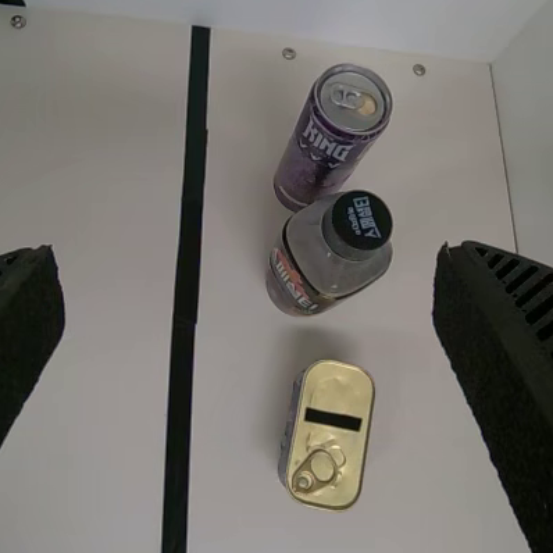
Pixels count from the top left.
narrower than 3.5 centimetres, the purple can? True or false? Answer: false
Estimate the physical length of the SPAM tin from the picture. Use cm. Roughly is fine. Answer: Somewhere around 10 centimetres.
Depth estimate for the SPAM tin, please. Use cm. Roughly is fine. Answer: That's 40 centimetres.
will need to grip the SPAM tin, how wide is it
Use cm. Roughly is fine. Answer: The SPAM tin: about 6 centimetres.
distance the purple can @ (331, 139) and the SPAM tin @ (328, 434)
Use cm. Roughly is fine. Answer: Estimated: 21 centimetres.
